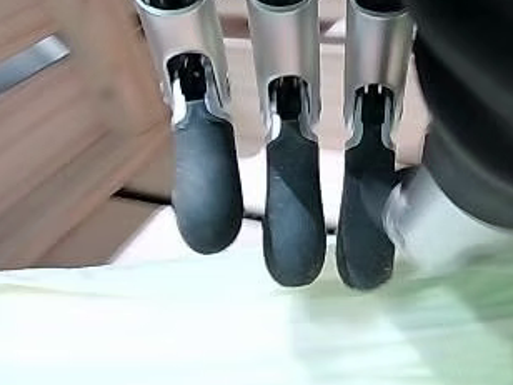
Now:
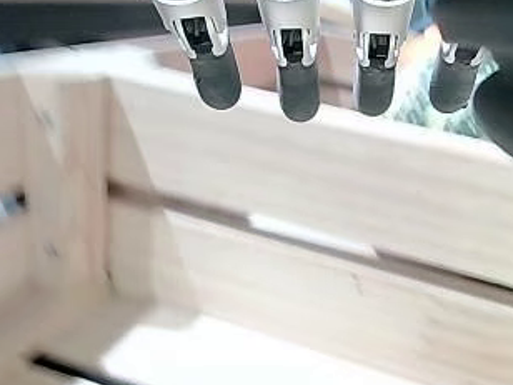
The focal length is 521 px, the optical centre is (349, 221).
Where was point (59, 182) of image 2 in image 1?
[85, 19]
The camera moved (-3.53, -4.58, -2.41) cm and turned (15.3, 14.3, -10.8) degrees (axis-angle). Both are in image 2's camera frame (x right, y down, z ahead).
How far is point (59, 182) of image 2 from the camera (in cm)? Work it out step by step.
Match in image 1: (85, 19)
Lens distortion: small
Without the rotation = (85, 19) rotated by (-15.3, -14.3, 10.8) degrees = (-37, 87)
Shift in x = -37 - 59 = -96 px
Pixels from centre = -37 - 349 = -386 px
Depth = (focal length * move right - pixels from centre * move ahead) / shift = (521 * (-3.53) - (-386) * (-2.41)) / (-96) = (-1839.13 - 930.26) / (-96) = -2769.39 / (-96) = 28.8 cm
